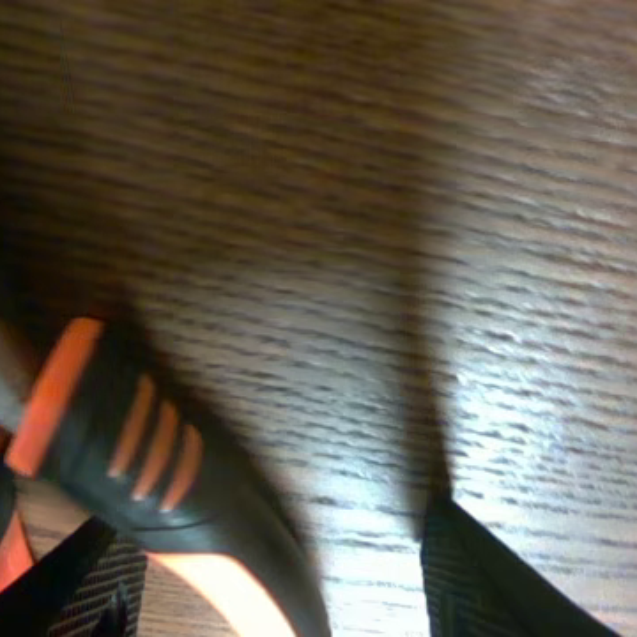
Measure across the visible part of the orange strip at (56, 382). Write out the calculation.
Real size ≈ 1.9 cm
Opposite edges: (16, 472), (86, 319)
Size in pixels = √((86 − 16)² + (472 − 319)²) = 168 px
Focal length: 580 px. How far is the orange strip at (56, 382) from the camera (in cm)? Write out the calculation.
Depth = focal length × real size / size in pixels = 580 × 1.9 / 168 = 6.6 cm
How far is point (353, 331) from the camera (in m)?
0.078
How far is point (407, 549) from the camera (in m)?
0.100
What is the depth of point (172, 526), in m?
0.073
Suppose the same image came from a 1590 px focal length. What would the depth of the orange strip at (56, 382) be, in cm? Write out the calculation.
Depth = focal length × real size / size in pixels = 1590 × 1.9 / 168 = 18.0 cm
